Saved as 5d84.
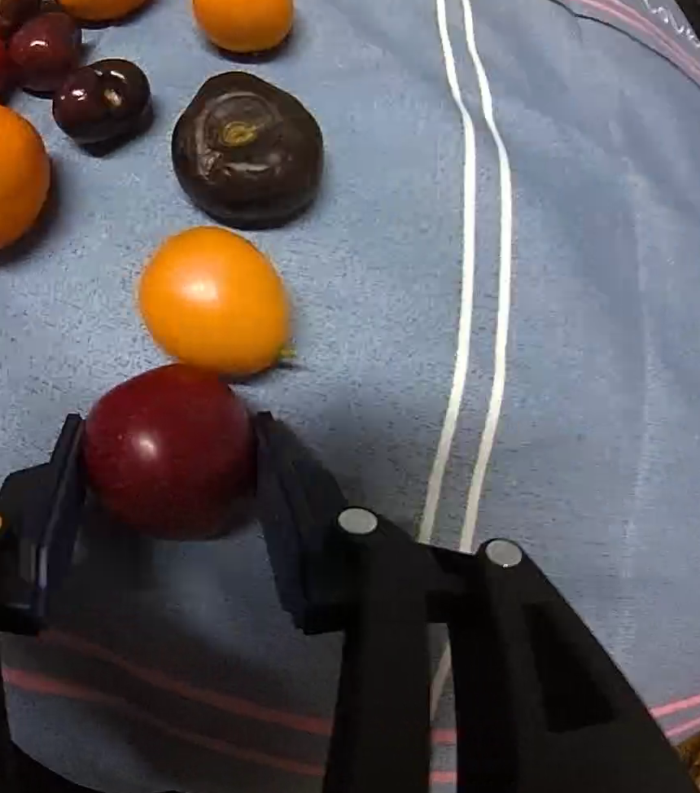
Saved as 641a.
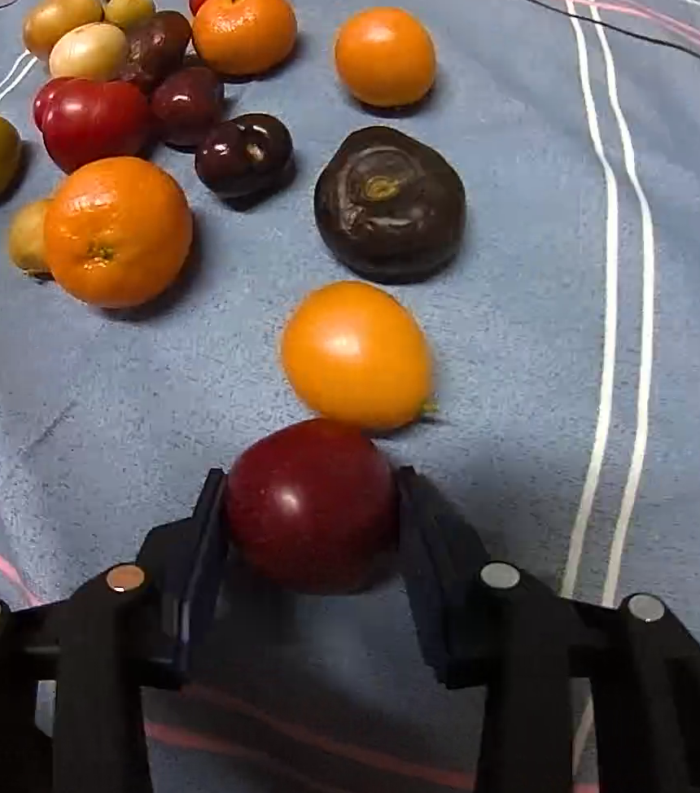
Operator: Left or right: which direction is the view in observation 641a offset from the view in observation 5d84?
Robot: left
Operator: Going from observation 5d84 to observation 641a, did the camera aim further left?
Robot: yes
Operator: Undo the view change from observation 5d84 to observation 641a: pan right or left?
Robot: right
